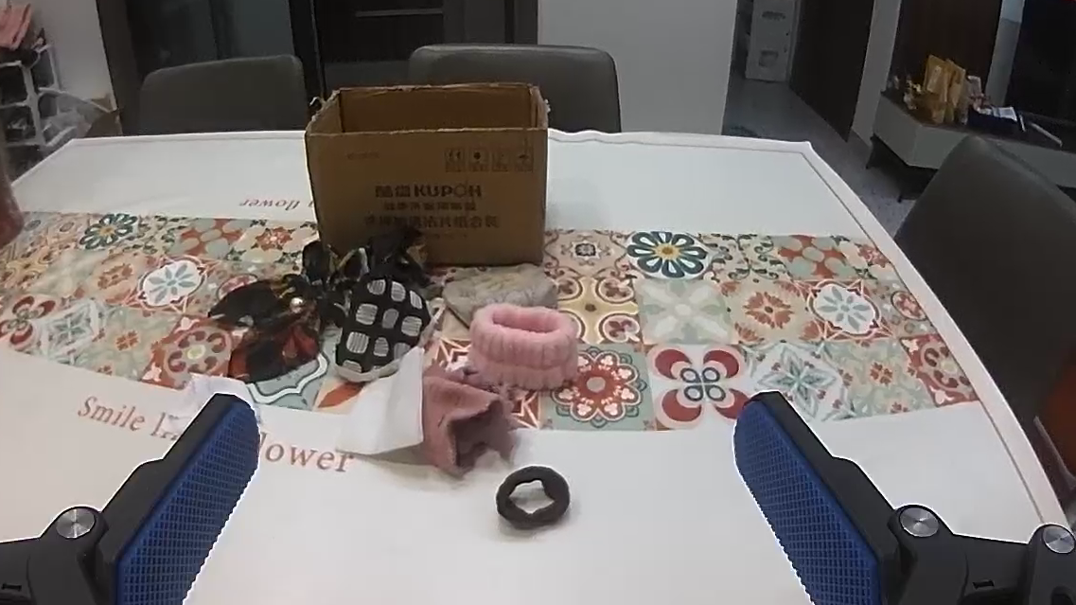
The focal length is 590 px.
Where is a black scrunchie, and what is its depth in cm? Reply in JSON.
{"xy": [558, 491], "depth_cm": 35.8}
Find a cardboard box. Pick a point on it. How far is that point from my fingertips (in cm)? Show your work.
Where the fingertips would meet: at (501, 388), depth ~ 12.9 cm
Cardboard box: at (448, 162), depth ~ 53.9 cm
Forward = object depth - fingertip depth = 53.9 - 12.9 = 41.0 cm
Right of the fingertips ~ -4.6 cm
Down from the fingertips ~ -9.7 cm
Distance = sqrt(forward**2 + right**2 + down**2) = sqrt(41.0**2 + (-4.6)**2 + (-9.7)**2) = 42.4 cm
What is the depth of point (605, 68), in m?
0.951
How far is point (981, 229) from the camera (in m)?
0.569
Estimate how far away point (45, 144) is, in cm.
167.7
